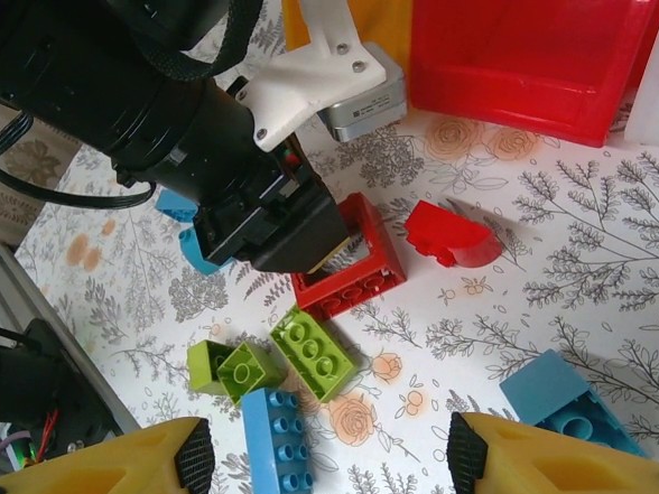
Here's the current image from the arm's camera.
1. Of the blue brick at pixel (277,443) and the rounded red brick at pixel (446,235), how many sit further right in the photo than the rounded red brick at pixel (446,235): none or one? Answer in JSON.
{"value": "none"}
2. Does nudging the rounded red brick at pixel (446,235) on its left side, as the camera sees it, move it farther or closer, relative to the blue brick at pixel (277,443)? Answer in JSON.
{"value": "farther"}
